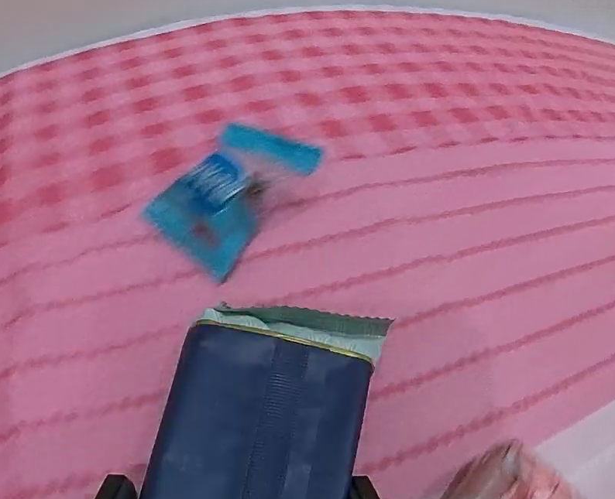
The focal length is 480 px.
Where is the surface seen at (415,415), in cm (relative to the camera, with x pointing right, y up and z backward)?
(3.4, -4.8, -13.4)

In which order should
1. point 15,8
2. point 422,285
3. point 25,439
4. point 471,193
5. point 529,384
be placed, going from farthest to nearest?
point 15,8 > point 471,193 > point 422,285 > point 529,384 > point 25,439

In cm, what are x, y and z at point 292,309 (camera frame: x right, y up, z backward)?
(-0.4, -1.7, -13.2)

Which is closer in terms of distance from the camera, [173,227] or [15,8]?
[173,227]

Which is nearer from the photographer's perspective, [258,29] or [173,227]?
[173,227]

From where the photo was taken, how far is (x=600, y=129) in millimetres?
271

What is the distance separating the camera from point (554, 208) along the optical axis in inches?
8.10

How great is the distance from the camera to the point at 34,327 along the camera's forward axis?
0.138 m

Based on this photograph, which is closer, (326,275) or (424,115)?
(326,275)

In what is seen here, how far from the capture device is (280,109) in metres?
0.227

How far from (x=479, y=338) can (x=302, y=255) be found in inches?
2.68

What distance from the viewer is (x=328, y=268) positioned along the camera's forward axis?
0.166m

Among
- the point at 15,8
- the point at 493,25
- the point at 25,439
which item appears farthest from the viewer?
the point at 493,25

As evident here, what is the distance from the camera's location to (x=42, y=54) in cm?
26.2

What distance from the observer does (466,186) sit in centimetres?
20.4

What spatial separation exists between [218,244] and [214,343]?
0.150 feet

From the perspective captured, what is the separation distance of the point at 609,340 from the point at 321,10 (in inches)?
10.99

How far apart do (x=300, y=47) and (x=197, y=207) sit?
0.538ft

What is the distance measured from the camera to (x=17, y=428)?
0.115 metres

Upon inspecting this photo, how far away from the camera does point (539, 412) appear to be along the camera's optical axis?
0.139 metres

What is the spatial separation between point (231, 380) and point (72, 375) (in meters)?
0.055

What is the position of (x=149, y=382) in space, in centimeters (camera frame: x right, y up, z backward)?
(-4.7, -3.9, -13.1)

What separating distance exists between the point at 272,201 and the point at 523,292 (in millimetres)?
103
